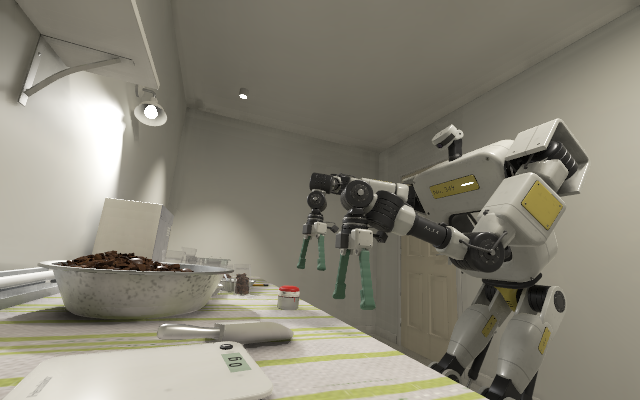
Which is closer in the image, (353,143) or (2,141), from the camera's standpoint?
(2,141)

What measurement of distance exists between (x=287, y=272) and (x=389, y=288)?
1.289 meters

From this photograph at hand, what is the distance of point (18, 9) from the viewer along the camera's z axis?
59.6 cm

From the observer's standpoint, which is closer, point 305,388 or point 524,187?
point 305,388

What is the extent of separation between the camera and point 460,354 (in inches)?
39.95

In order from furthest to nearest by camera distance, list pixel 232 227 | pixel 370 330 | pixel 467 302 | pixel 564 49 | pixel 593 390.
pixel 370 330, pixel 232 227, pixel 467 302, pixel 564 49, pixel 593 390

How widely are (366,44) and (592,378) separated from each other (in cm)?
256.4

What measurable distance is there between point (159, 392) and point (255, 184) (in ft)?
10.069

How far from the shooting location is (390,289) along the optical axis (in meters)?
3.333

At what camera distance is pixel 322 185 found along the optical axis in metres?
1.047

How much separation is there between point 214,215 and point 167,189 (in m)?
0.545

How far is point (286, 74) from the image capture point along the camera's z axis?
241.4cm

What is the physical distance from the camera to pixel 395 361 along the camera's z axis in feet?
1.376

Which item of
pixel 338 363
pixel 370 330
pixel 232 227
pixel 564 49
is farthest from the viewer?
pixel 370 330

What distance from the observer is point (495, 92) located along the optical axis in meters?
2.381

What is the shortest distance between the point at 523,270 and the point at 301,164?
9.280 ft

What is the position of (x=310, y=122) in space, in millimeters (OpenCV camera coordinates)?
(-115, -937, 3244)

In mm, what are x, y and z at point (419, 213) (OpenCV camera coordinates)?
(468, 64, 1262)

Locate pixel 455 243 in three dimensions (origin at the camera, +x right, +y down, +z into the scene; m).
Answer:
(0.339, 0.109, 0.671)

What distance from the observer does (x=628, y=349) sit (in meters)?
1.439

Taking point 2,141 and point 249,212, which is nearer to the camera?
point 2,141

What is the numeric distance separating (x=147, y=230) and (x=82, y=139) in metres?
0.410

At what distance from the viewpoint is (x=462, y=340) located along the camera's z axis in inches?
40.65
